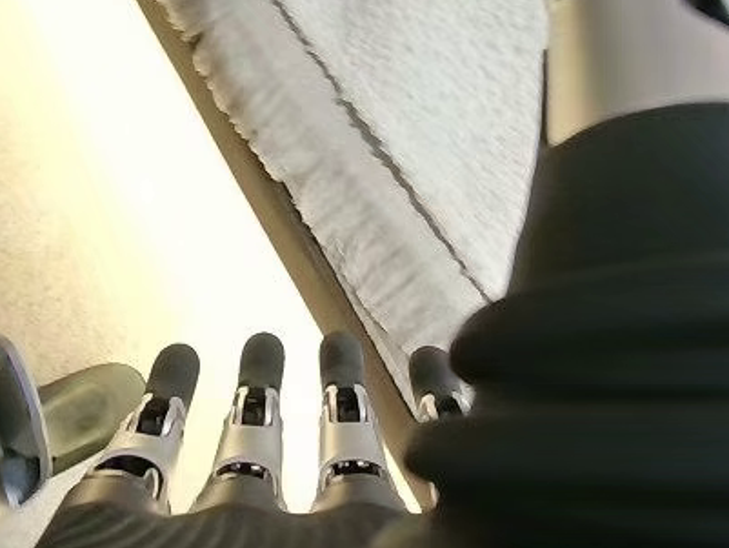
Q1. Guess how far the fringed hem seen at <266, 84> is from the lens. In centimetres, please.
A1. Roughly 30.7 centimeters

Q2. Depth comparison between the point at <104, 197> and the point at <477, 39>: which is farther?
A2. The point at <104, 197>

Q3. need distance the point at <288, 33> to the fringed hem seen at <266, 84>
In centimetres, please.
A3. Roughly 3.1 centimeters

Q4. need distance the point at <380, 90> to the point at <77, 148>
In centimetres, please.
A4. Roughly 30.6 centimeters

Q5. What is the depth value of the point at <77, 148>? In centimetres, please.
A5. Roughly 45.2 centimeters

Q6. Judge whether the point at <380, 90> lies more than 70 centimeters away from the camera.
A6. No

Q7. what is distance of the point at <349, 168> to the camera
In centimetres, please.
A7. Roughly 30.6 centimeters

